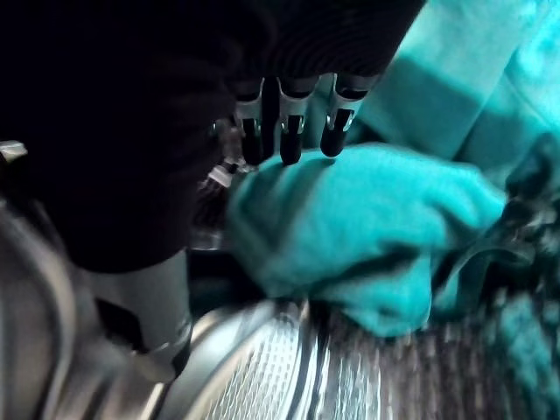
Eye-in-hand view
- Euclidean distance the spot at (310,75) to the spot at (172,329) (cm): 8.5
- farther one between the spot at (353,66) and the spot at (308,87): spot at (308,87)
- true distance the spot at (353,66) to the spot at (175,63) (cm): 5.2
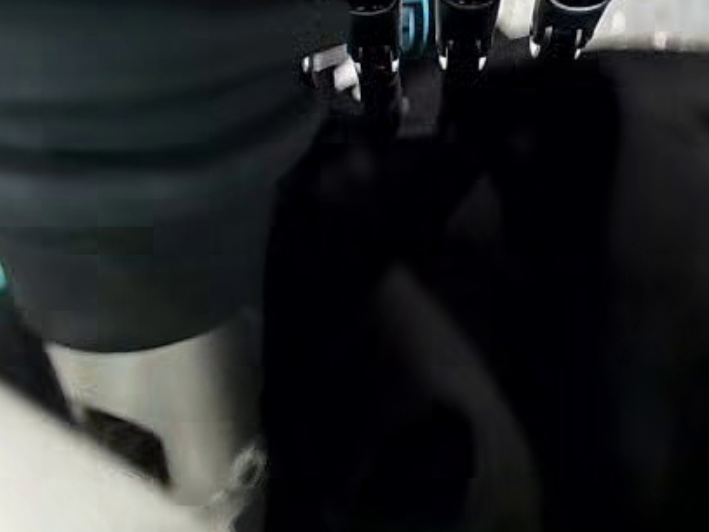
- Euclidean distance the spot at (657,72) to the spot at (572,18) (cm): 5.1
- farther one between the spot at (63,341) and the spot at (572,18): spot at (572,18)
- true distance the spot at (528,487) to the spot at (202,489) (cm): 5.9
